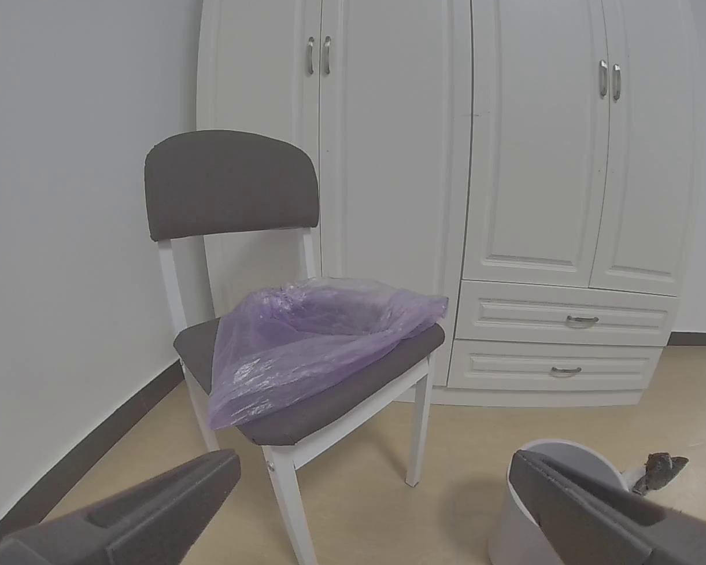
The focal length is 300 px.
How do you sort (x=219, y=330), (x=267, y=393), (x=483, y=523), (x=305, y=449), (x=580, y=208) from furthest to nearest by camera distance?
(x=580, y=208) → (x=483, y=523) → (x=219, y=330) → (x=305, y=449) → (x=267, y=393)

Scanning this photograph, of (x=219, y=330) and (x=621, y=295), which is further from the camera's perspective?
(x=621, y=295)

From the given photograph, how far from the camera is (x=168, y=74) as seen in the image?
0.803 m

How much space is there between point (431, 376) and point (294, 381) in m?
0.342

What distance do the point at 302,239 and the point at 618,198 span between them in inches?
34.72

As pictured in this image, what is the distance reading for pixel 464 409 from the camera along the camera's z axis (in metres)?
0.907

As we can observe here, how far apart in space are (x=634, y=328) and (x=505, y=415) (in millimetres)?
523

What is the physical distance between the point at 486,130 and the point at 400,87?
0.247 metres

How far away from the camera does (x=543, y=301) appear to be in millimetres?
768

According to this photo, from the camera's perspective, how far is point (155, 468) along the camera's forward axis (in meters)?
0.650

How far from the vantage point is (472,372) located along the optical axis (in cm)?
87.8

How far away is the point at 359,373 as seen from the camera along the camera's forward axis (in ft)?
1.200

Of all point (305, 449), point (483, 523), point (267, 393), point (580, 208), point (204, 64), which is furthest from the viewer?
point (204, 64)

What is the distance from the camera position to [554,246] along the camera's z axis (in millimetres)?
728

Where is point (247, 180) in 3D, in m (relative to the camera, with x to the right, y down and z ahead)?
(-0.216, -0.209, 0.586)

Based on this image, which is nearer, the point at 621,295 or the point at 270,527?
the point at 270,527

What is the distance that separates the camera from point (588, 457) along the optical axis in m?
0.410

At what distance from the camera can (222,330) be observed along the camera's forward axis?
15.80 inches

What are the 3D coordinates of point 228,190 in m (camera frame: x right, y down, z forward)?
(-0.244, -0.182, 0.558)

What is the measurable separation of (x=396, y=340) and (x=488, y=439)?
0.618 metres

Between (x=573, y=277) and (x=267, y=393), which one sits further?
(x=573, y=277)

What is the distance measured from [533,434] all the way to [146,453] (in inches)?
46.35

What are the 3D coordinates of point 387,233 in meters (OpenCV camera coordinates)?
(0.093, -0.133, 0.810)
